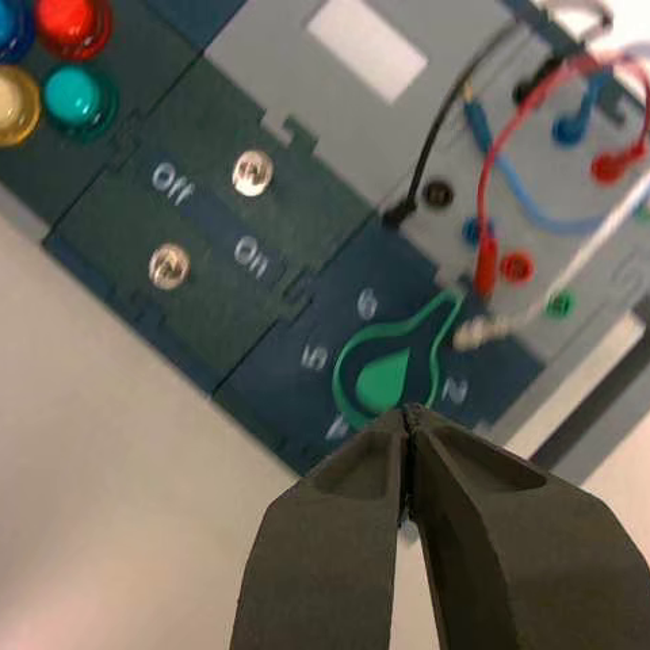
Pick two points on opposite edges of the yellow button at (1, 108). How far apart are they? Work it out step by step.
Physical size ≈ 3.3 cm
Endpoints: (1, 65), (1, 145)
Apparent size = 145 − 65 = 80 px
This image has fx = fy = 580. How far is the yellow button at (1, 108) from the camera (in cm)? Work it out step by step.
Depth = focal length × physical size ÷ apparent size = 580 × 3.3 ÷ 80 = 23.9 cm
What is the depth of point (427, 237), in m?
0.24
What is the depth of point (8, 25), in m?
0.23
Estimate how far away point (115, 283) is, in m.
0.25
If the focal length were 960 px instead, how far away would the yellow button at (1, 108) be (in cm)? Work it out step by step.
Depth = focal length × physical size ÷ apparent size = 960 × 3.3 ÷ 80 = 39.6 cm
